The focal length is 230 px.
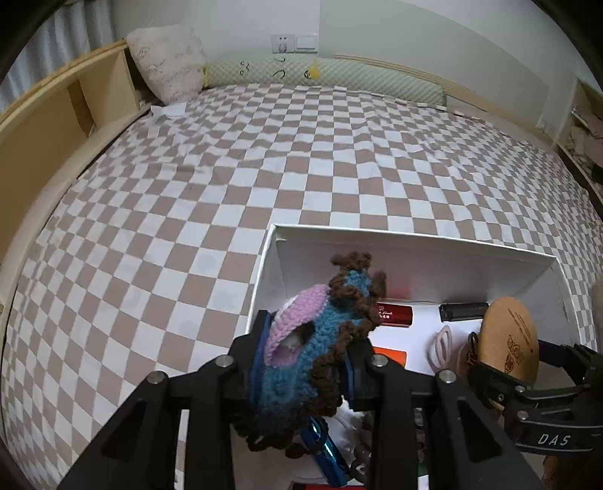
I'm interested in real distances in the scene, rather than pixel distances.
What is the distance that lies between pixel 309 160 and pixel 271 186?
0.089m

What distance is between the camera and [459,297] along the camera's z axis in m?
0.214

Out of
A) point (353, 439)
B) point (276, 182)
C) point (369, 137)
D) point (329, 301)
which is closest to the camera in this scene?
point (329, 301)

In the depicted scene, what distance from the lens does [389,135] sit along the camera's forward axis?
42.9 centimetres

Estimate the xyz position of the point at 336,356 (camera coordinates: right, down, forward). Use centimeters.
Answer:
(1.4, 3.7, 8.0)

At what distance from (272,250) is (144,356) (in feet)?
0.646

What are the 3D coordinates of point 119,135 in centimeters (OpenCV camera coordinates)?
(-52.6, -35.8, 44.9)

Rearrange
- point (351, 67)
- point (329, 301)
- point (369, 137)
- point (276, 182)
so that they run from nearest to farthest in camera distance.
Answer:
point (329, 301) → point (276, 182) → point (369, 137) → point (351, 67)

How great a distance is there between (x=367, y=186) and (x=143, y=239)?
344 mm

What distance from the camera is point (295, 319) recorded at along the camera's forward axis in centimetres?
9.6

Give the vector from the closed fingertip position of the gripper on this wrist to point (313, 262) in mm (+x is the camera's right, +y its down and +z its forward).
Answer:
(11, -32, 52)

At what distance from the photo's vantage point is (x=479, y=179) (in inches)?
14.45

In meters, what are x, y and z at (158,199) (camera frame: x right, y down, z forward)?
(-0.230, -0.096, 0.320)

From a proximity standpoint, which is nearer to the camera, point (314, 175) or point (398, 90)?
point (314, 175)

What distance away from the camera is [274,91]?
0.572 m

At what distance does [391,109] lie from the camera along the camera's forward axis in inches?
20.86

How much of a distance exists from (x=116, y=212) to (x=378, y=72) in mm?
859

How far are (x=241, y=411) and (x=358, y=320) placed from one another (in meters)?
0.057

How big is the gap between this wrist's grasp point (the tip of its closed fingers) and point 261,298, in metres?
0.025

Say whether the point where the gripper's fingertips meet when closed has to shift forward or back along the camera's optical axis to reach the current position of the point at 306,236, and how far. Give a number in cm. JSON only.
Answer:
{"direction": "forward", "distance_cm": 2.7}

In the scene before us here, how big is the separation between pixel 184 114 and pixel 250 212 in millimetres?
451

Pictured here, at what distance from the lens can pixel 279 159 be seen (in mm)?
367

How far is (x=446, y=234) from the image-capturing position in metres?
0.284

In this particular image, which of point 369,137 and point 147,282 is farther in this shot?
point 369,137

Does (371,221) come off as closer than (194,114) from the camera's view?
Yes

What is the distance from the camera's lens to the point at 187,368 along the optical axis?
0.199 m

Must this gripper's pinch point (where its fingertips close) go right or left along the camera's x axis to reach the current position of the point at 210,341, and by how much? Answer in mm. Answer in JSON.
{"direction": "left", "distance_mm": 93}
